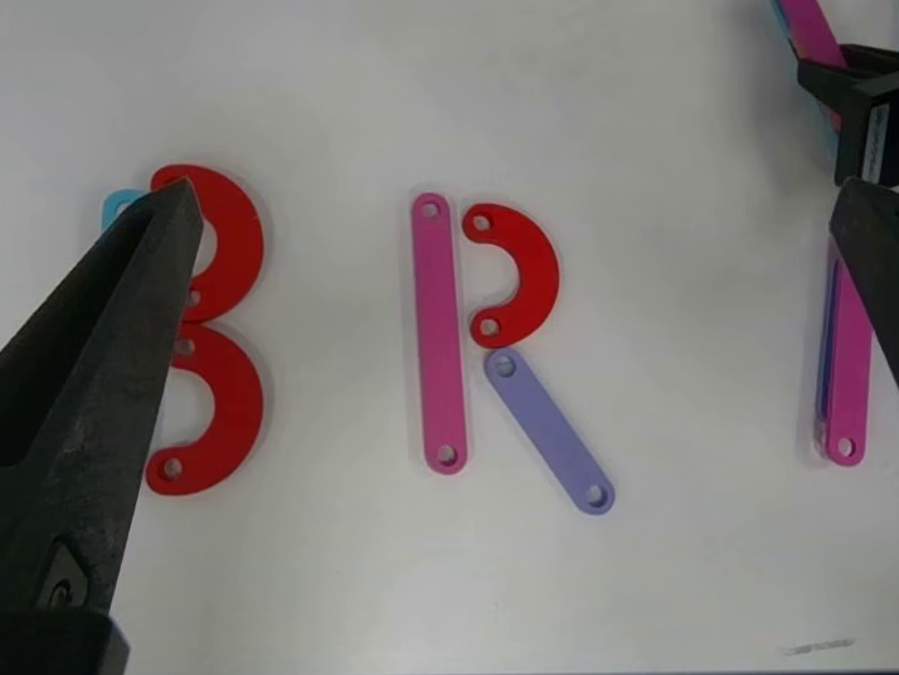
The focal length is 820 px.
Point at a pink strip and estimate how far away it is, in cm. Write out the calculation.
Position in the image: (432, 210)
Endpoints: (430, 193), (447, 474)
Apparent size = √((447 - 430)² + (474 - 193)²) = 282 px
Real size ≈ 13.0 cm
Distance = focal length · real size / apparent size = 820 · 13.0 / 282 = 37.8 cm
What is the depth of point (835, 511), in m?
0.39
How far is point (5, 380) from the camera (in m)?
0.08
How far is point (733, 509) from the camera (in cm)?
38.1
